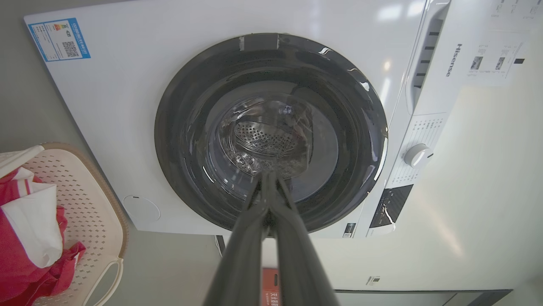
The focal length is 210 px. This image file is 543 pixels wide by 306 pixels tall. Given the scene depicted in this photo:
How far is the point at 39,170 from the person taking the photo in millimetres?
357

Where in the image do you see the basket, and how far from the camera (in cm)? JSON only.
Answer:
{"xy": [91, 212], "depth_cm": 42.9}

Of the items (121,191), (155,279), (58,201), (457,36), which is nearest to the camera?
(457,36)

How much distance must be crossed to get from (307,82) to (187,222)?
0.52 meters

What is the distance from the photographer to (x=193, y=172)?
0.49 meters

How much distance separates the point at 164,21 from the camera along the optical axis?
34.2 cm

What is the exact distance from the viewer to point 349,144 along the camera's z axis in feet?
1.44

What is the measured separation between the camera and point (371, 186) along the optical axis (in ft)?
1.54

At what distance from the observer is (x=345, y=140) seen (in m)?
0.44

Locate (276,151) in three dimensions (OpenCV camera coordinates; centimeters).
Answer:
(1.8, 1.3, 51.6)

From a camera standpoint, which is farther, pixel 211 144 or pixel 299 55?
pixel 211 144

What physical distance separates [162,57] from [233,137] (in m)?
0.22

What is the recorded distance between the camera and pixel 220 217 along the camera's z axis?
0.54 metres

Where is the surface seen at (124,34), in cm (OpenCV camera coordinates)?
(-25.7, -19.9, 35.7)

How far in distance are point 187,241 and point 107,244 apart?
24.45 inches

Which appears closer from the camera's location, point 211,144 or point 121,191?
point 211,144

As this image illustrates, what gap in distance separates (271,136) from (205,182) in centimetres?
19.7

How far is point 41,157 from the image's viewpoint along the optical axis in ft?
1.10
